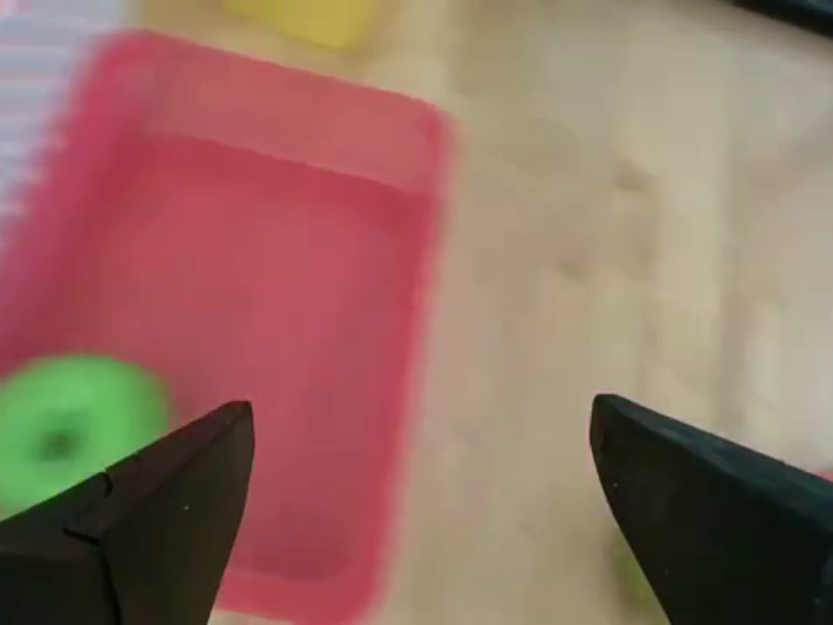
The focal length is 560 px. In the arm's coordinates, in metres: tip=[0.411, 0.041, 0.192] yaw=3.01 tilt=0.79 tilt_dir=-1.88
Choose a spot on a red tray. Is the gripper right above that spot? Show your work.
Red tray: at (214, 257)
Where the gripper would land: (325, 511)
Gap right in the picture ≈ -0.067 m
Gap up in the picture ≈ 0.136 m
Picture right, in the arm's axes = (cos(yaw), sin(yaw)) = (cos(3.01), sin(3.01)) = (-0.991, 0.131)
Picture up, in the arm's axes = (-sin(yaw), cos(yaw)) = (-0.131, -0.991)
Move = gap right × picture right + gap up × picture up = -0.067 × (-0.991, 0.131) + 0.136 × (-0.131, -0.991) = (0.049, -0.144) m
Target = tip + move = (0.411, 0.041) + (0.049, -0.144) = (0.460, -0.103) m
Distance to move = √(0.049² + (-0.144)²) = 0.152 m
Lined up (within 0.02 m)? 0.152 ≥ 0.02, so no
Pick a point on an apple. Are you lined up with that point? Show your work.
Apple: at (78, 408)
Where the gripper would land: (325, 511)
Gap right in the picture ≈ -0.103 m
Gap up in the picture ≈ 0.030 m
Picture right, in the arm's axes = (cos(yaw), sin(yaw)) = (cos(3.01), sin(3.01)) = (-0.991, 0.131)
Picture up, in the arm's axes = (-sin(yaw), cos(yaw)) = (-0.131, -0.991)
Move = gap right × picture right + gap up × picture up = -0.103 × (-0.991, 0.131) + 0.030 × (-0.131, -0.991) = (0.098, -0.043) m
Target = tip + move = (0.411, 0.041) + (0.098, -0.043) = (0.509, -0.002) m
Distance to move = √(0.098² + (-0.043)²) = 0.107 m
Lined up (within 0.02 m)? 0.107 ≥ 0.02, so no
